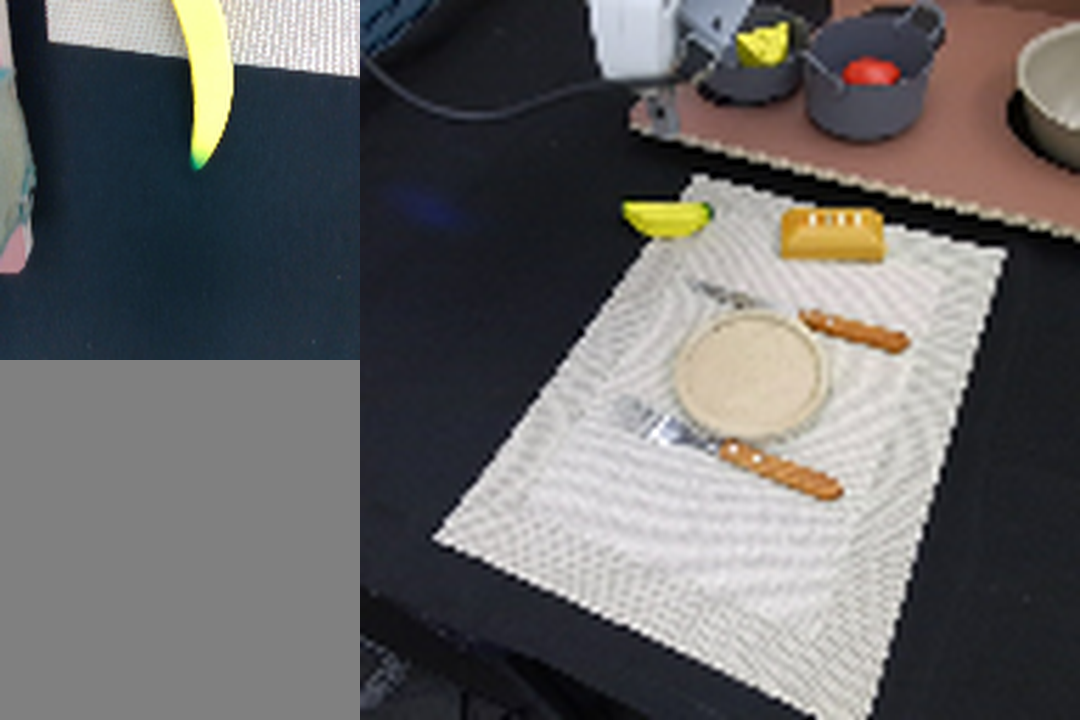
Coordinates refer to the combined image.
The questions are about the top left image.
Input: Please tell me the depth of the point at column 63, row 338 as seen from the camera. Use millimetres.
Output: I'd estimate 243 millimetres.
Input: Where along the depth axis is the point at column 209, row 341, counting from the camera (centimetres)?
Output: The point at column 209, row 341 sits about 24.1 centimetres away.
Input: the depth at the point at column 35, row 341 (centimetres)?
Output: Looks like 24.3 centimetres.
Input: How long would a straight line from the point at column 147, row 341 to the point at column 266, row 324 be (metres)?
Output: 0.083 metres or so.
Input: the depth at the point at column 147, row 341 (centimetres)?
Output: Somewhere near 24.2 centimetres.
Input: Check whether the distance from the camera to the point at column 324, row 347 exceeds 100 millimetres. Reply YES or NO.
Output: YES
